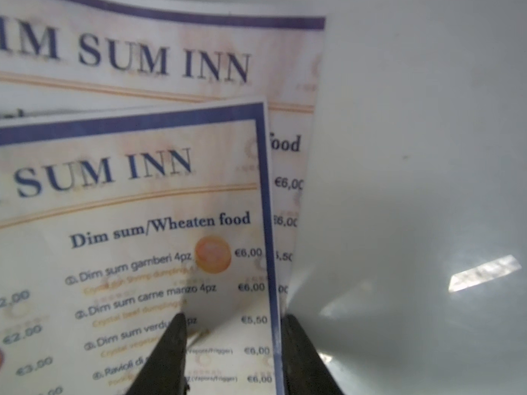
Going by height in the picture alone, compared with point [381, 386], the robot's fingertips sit higher.
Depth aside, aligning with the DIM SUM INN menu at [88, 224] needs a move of 4 cm to the left and 5 cm up.
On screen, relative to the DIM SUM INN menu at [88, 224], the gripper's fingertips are lower.
